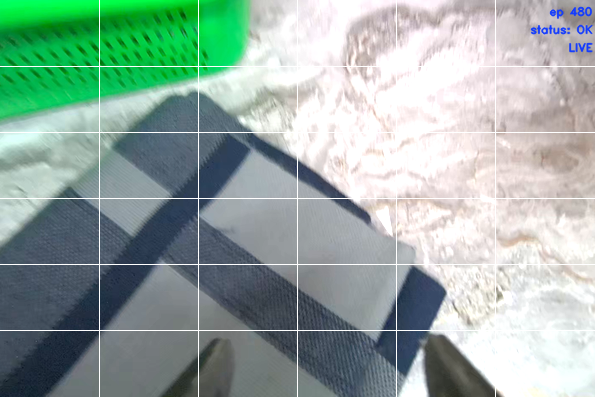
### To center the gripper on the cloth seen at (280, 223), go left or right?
Hmm, left.

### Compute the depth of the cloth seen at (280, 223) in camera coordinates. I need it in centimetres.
I'd say 19.3 centimeters.

